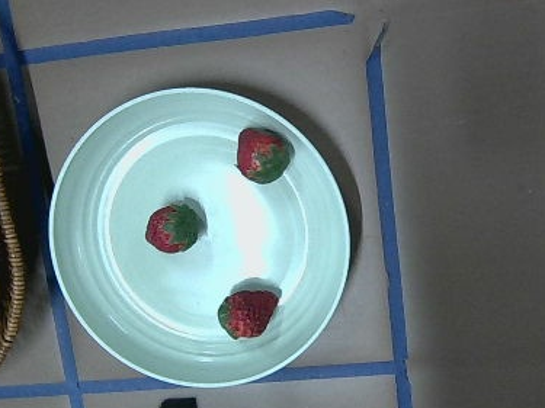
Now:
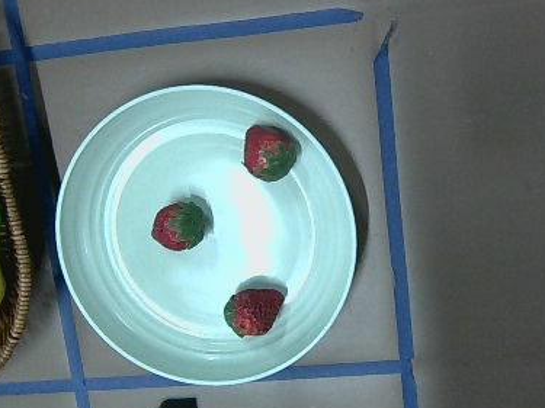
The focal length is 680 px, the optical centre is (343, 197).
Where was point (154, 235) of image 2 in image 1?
[148, 238]
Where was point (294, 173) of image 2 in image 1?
[287, 175]
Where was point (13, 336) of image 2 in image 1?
[7, 339]
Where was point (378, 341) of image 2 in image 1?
[372, 342]
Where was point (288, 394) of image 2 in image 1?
[282, 395]
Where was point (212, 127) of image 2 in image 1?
[205, 129]
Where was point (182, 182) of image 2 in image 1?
[175, 184]
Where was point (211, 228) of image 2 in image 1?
[205, 231]
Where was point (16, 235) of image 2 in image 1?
[10, 239]
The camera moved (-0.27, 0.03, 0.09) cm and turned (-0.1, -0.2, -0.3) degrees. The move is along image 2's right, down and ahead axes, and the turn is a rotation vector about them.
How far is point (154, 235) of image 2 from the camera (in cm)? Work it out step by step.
Match in image 1: (148, 238)
Lens distortion: small
With the camera's turn undone = (148, 238) rotated by (0.1, 0.2, 0.3) degrees = (150, 236)
Shift in x = 150 − 154 = -4 px, too small to triangulate
Depth ≈ 44.1 cm
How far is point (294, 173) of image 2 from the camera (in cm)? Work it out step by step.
Match in image 1: (287, 175)
Lens distortion: small
With the camera's turn undone = (287, 175) rotated by (0.1, 0.2, 0.3) degrees = (290, 174)
Shift in x = 290 − 294 = -4 px, too small to triangulate
Depth ≈ 44.4 cm
